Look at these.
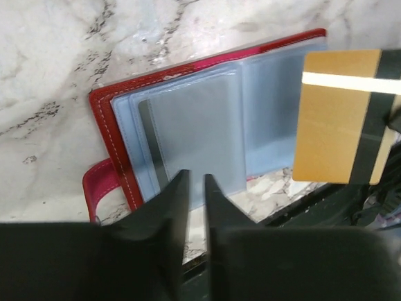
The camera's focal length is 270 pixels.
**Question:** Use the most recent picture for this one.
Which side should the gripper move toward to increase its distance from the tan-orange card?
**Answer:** Left.

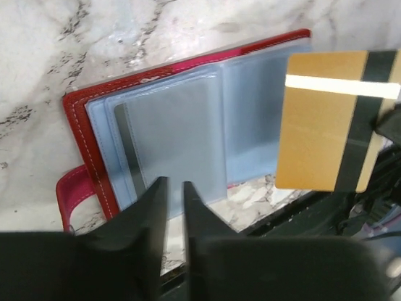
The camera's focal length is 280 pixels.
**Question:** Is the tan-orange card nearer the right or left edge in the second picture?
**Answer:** Right.

